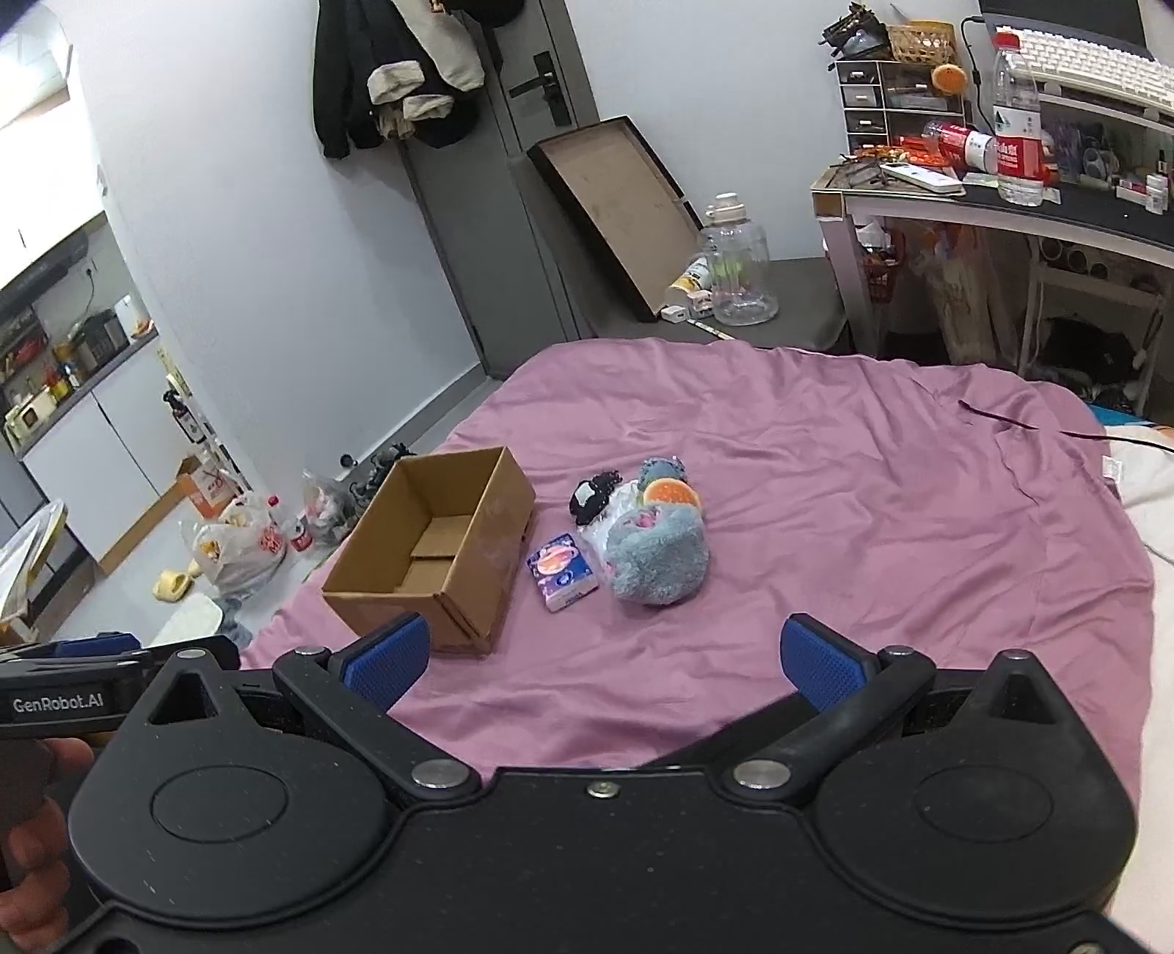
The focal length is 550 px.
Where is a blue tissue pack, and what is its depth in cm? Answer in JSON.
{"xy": [561, 571], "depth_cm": 49.3}
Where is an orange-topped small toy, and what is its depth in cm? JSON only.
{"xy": [669, 489], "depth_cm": 49.7}
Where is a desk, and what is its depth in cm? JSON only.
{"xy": [1027, 212], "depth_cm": 41.7}
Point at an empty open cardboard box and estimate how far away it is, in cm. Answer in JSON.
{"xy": [440, 547], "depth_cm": 59.0}
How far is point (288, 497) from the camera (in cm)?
142.0
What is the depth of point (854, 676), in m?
0.089
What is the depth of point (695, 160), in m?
1.038
